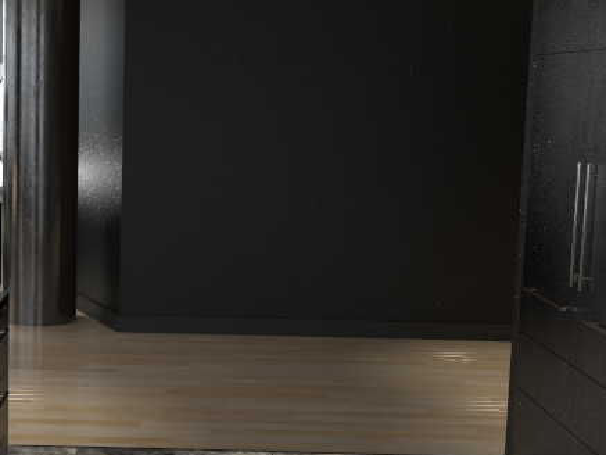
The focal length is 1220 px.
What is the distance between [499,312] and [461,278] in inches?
14.7

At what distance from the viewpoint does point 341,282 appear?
8698 mm

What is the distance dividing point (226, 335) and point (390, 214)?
56.1 inches

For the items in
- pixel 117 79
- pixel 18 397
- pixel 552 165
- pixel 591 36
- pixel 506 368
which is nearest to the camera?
pixel 591 36

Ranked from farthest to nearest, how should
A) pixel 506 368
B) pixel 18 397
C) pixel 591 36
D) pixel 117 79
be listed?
pixel 117 79, pixel 506 368, pixel 18 397, pixel 591 36

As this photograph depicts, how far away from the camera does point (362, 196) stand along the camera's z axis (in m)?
8.65

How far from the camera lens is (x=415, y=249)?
873cm

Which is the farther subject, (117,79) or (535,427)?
(117,79)

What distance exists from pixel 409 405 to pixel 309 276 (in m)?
1.99

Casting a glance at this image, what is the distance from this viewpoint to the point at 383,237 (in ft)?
28.5

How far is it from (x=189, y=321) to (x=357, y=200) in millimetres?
1447

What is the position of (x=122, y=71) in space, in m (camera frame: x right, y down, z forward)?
(-1.24, -1.08, 8.40)

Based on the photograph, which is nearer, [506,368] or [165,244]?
[506,368]

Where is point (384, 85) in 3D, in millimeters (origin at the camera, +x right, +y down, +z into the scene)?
(553, -977, 8583)

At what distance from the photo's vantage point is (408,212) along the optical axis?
8696mm

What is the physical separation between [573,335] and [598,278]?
1.03ft

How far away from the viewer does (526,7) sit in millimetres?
8625

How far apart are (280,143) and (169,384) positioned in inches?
86.3

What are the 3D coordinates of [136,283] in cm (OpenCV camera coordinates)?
(-117, 40, 854)

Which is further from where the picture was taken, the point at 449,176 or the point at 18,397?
the point at 449,176

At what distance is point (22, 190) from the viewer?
853cm

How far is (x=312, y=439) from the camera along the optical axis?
6098mm

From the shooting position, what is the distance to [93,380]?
7077mm
